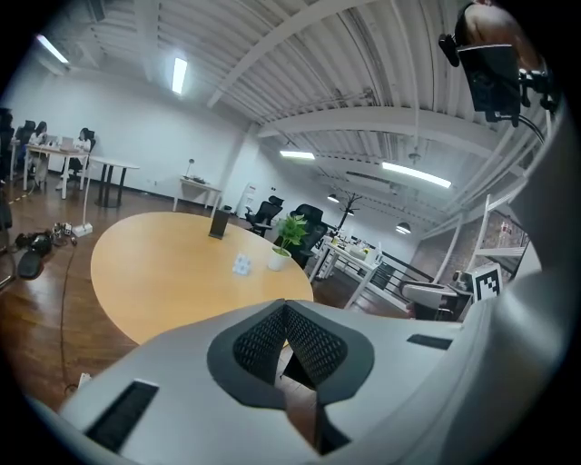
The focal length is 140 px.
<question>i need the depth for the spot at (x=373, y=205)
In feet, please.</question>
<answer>Approximately 16.1 feet.</answer>
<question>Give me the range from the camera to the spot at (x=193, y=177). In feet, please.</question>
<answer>Approximately 10.3 feet.</answer>
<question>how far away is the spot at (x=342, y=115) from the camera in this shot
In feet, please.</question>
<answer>Approximately 6.0 feet.</answer>
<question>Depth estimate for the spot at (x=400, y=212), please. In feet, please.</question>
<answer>Approximately 14.2 feet.</answer>
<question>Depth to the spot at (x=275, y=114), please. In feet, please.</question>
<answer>Approximately 9.3 feet.</answer>
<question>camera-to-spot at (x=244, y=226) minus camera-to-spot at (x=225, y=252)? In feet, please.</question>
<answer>Approximately 10.2 feet.</answer>
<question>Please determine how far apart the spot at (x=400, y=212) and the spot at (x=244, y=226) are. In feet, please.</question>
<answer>Approximately 18.4 feet.</answer>
